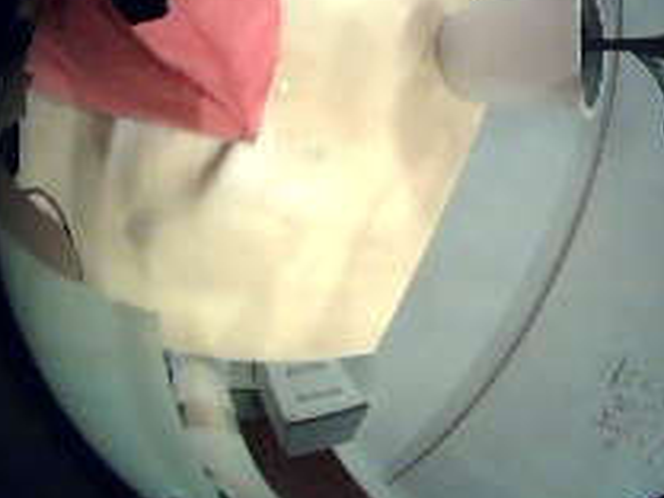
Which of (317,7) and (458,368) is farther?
(458,368)

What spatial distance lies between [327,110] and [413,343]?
992mm

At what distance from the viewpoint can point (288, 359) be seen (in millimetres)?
449

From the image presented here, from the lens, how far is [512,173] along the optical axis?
0.633 metres

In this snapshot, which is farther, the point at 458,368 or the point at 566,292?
the point at 458,368

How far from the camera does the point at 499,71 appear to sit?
0.177 metres

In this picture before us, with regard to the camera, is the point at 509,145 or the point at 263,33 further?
the point at 509,145

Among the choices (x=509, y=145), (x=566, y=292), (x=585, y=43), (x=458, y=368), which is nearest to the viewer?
(x=585, y=43)

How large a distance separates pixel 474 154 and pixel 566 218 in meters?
0.433

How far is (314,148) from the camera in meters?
0.275

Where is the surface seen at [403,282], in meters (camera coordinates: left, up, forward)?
(-0.132, -0.068, 0.463)

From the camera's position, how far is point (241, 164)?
260mm

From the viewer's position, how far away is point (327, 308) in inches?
16.45

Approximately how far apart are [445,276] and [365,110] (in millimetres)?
778

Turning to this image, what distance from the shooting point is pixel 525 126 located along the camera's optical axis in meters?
0.569

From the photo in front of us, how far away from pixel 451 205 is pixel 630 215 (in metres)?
0.636

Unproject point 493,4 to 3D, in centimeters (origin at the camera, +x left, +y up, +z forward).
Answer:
(-17.6, 28.5, 13.7)

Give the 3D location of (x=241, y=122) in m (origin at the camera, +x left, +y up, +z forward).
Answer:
(0.103, 0.120, 0.232)

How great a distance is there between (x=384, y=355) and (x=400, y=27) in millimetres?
1228

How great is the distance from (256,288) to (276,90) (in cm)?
25.2

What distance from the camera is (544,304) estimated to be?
56.4 centimetres

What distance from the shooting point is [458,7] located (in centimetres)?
20.4

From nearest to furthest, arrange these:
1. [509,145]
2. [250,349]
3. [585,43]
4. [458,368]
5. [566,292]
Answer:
[585,43] → [250,349] → [566,292] → [509,145] → [458,368]
